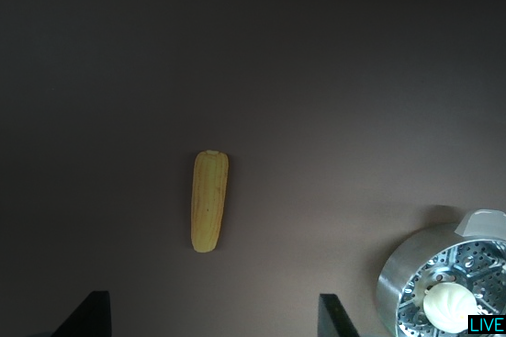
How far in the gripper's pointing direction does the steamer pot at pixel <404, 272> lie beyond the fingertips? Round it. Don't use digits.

fourteen inches

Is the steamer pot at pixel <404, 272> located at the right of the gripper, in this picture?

yes

